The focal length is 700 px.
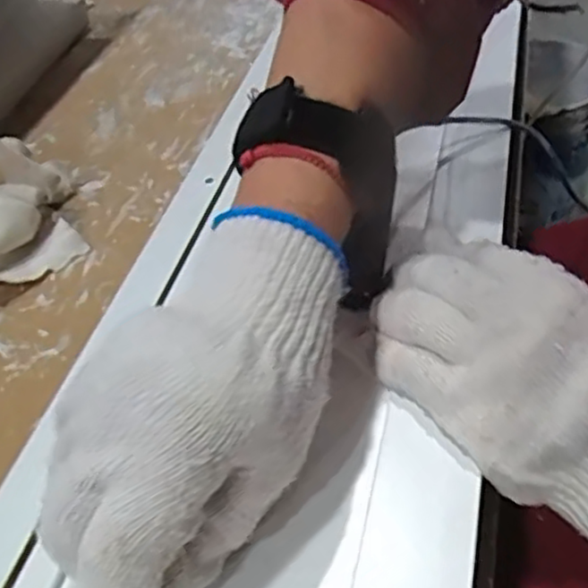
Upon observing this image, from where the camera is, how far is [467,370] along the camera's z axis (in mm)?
248

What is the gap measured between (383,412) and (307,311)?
0.225 feet

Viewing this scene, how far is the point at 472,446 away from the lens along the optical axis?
0.25 metres

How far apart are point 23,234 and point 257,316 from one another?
0.21 m

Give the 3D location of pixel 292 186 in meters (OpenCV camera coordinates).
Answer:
(0.000, -0.036, 0.246)

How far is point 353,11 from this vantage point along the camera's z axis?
0.880ft

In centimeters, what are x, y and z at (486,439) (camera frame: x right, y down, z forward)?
(6.8, 5.2, 24.2)

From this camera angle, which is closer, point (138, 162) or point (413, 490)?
point (413, 490)

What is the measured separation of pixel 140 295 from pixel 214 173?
98mm

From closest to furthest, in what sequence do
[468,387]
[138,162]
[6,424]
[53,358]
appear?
[468,387]
[6,424]
[53,358]
[138,162]

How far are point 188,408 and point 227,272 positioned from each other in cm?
5.9

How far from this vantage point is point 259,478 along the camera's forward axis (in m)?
0.21

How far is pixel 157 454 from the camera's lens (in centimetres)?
18.9

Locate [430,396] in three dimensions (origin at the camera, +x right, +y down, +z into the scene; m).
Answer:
(0.051, 0.039, 0.256)

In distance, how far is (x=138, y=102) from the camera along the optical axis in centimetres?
52.0

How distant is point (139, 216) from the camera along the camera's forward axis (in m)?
0.41

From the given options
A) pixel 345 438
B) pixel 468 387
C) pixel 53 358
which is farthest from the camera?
pixel 53 358

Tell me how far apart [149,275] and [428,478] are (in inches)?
6.86

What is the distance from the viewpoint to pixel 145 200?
16.68 inches

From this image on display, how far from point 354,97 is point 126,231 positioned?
18.7 cm

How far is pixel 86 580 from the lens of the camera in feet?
0.62

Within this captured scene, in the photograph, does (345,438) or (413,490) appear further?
(345,438)
